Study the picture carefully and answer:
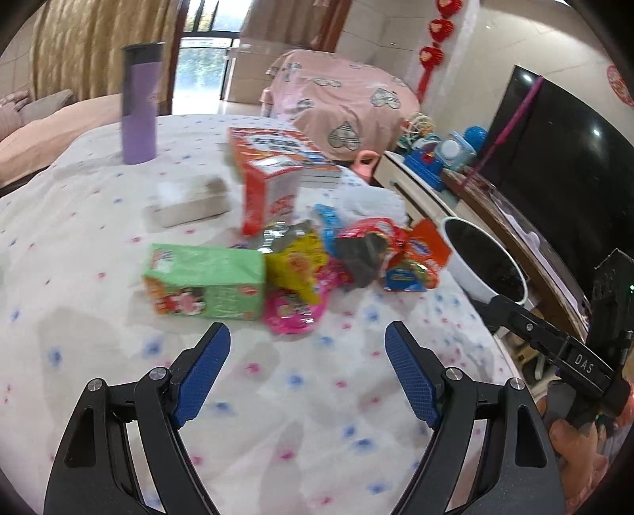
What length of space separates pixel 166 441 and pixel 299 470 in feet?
0.376

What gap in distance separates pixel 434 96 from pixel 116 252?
1784 mm

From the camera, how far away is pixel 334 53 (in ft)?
5.246

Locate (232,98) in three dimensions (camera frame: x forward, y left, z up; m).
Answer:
(2.766, 1.000, 2.255)

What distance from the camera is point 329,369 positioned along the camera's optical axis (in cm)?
17.1

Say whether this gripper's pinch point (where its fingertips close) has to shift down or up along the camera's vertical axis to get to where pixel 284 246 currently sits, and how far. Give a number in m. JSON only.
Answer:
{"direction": "up", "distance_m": 0.045}

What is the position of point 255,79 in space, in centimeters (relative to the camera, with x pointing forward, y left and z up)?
(260.0, 66.1, 245.9)

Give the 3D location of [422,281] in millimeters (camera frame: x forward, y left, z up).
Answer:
(224, -118, -21)

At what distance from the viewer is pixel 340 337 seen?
193 mm

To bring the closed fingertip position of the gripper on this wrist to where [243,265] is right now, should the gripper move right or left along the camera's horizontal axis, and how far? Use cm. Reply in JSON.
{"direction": "left", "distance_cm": 4.1}

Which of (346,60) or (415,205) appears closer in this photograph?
(415,205)

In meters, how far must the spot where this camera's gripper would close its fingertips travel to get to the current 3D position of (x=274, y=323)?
0.056

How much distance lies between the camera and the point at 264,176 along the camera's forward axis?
0.186m

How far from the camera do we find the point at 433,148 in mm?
1180

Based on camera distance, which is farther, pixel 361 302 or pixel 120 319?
pixel 361 302

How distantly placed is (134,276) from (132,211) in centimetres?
9.8

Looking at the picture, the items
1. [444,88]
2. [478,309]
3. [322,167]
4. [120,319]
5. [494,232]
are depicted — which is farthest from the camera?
[444,88]

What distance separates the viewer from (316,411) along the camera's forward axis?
145mm

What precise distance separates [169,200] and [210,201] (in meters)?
0.045

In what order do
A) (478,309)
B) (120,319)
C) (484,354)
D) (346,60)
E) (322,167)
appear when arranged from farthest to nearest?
(346,60)
(322,167)
(478,309)
(484,354)
(120,319)

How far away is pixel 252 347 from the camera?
168 millimetres

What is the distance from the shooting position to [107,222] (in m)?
0.204

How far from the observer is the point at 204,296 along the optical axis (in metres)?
0.158

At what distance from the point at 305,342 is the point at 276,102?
1.907 m

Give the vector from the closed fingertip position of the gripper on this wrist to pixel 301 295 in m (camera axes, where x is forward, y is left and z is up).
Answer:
(0.053, 0.002, 0.009)

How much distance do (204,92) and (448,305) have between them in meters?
3.686
